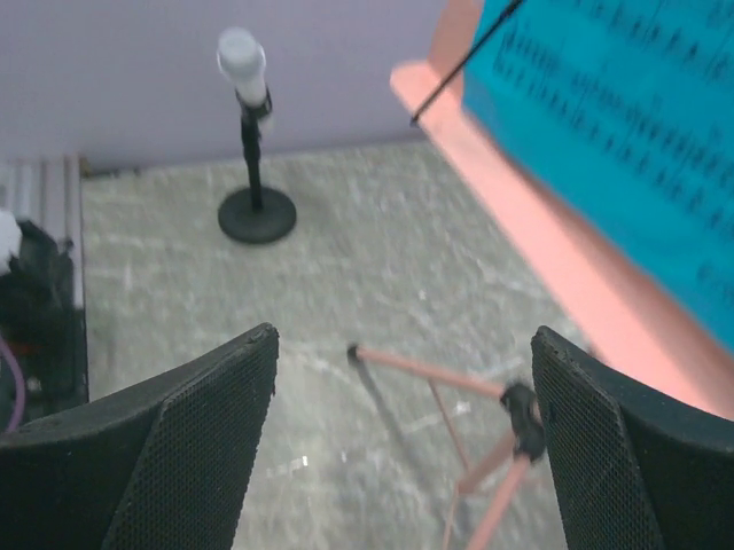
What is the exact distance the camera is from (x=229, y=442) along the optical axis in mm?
118

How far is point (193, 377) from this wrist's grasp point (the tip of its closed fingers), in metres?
0.064

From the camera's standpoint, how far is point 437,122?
10.44 inches

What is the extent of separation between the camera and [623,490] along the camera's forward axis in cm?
7.7

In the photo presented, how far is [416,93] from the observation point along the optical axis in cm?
28.2

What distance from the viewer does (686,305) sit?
0.171 metres

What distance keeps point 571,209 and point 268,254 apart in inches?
22.97

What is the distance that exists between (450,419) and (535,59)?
0.496 meters

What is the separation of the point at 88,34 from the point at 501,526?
0.793 m

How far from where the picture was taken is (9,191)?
2.488 feet

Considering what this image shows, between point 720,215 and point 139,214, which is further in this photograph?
point 139,214

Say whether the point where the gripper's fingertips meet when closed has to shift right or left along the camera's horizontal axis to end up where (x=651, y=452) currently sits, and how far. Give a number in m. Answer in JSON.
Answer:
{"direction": "right", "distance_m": 0.030}

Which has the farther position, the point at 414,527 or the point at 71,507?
the point at 414,527

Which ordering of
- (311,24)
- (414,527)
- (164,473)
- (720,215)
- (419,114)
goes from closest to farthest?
1. (164,473)
2. (720,215)
3. (419,114)
4. (414,527)
5. (311,24)

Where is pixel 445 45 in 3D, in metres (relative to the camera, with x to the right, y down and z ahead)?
(0.046, -0.133, 0.283)

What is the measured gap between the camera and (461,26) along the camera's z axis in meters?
0.267

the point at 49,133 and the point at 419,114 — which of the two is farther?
the point at 49,133

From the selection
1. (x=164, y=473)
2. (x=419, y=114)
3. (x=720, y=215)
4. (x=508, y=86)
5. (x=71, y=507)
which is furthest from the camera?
(x=419, y=114)

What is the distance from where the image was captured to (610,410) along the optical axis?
0.269 ft

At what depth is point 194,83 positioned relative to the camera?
76.5 cm

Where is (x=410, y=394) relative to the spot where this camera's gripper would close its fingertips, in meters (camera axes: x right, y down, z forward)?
(0.046, 0.137, 0.493)

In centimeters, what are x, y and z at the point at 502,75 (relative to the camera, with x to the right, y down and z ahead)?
(6.8, -9.9, 24.0)

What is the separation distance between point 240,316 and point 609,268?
559mm

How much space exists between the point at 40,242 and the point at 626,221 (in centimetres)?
58.2

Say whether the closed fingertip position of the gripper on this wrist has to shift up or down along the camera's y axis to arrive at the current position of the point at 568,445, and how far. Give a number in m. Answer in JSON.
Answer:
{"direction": "down", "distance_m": 0.020}

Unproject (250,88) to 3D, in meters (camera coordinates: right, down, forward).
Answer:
(-0.134, -0.217, 0.596)

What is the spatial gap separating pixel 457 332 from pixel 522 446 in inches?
13.65
